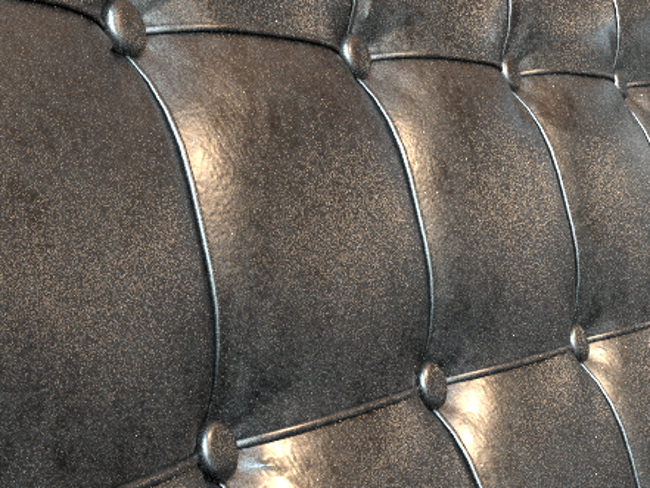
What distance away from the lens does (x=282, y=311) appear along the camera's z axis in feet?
1.78

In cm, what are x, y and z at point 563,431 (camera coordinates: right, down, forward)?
(13, 10, 72)

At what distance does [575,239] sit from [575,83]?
12 centimetres

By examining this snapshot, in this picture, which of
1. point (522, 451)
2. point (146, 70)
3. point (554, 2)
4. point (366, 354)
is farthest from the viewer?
point (554, 2)

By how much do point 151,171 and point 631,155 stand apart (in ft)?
1.62

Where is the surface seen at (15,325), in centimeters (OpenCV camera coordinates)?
(-9, 2, 40)

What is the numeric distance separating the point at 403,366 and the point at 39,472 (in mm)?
252

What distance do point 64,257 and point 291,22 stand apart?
22cm

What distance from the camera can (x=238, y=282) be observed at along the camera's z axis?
528 millimetres

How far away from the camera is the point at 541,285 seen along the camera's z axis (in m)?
0.74

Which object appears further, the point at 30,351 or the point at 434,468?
the point at 434,468

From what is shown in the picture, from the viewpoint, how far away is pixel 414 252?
0.65 metres

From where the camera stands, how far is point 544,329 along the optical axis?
738 millimetres

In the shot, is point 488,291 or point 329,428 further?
point 488,291

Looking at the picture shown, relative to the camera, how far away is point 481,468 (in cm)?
66

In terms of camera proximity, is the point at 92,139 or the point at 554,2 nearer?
the point at 92,139

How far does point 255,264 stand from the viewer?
0.54 m

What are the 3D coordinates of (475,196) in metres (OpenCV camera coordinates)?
(0.08, -0.03, 0.70)

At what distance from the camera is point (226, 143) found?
54 centimetres

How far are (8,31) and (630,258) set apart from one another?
52cm

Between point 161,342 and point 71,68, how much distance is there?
4.1 inches

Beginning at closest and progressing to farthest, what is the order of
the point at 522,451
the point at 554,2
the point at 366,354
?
the point at 366,354, the point at 522,451, the point at 554,2

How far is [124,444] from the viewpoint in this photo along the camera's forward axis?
45cm
